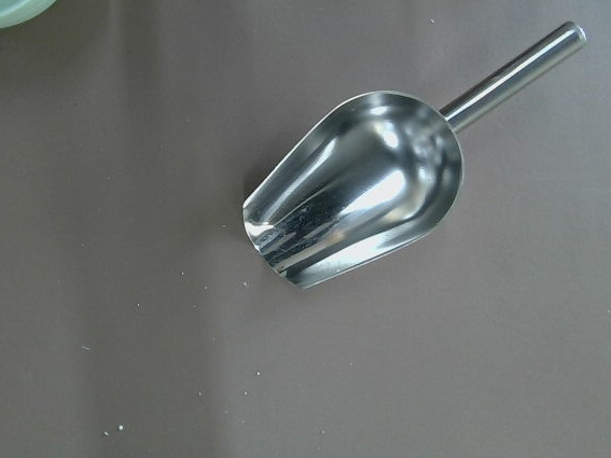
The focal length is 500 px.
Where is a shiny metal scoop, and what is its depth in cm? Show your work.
Location: (371, 180)
Endpoints: (371, 93), (460, 182)
Size in pixels = √((460 - 371)² + (182 - 93)²) = 126 px
True size ≈ 7.7 cm
Depth = focal length · true size / size in pixels = 500 · 7.7 / 126 = 30.6 cm
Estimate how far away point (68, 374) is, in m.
0.343
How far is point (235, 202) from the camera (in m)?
0.344
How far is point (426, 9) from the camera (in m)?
0.344
